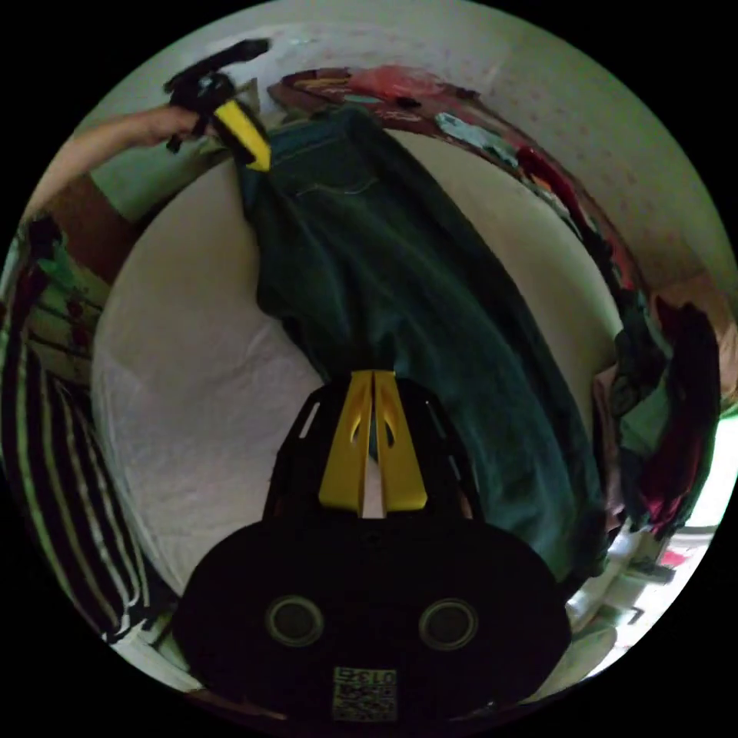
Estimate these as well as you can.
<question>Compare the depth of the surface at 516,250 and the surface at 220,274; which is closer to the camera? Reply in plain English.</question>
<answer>The nearer one is the surface at 220,274.</answer>
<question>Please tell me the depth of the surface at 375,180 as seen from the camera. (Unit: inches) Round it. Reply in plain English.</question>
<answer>Close to 9 inches.</answer>
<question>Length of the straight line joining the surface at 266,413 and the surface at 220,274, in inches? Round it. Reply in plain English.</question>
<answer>They're about 7 inches apart.</answer>
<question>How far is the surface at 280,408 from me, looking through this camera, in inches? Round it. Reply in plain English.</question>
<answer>It's 8 inches away.</answer>
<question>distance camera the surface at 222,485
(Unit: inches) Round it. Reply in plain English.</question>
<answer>It's about 7 inches away.</answer>
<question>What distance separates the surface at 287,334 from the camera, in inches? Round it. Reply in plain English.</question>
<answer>8 inches, roughly.</answer>
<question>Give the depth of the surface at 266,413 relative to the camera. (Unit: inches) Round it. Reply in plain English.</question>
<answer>I'd estimate 8 inches.</answer>
